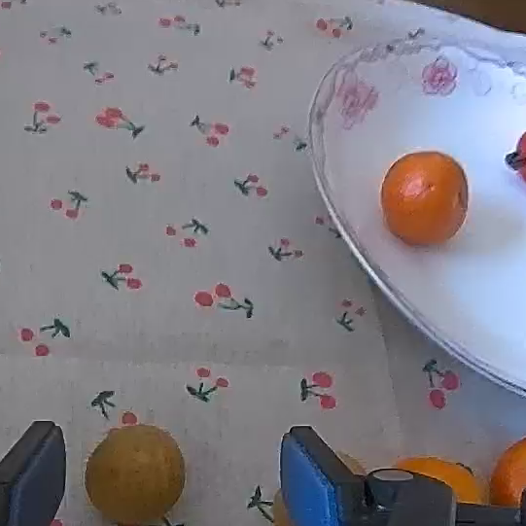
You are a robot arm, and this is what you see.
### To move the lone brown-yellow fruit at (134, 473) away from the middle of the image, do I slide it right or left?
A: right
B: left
B

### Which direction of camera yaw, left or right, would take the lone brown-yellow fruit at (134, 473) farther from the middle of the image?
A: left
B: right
B

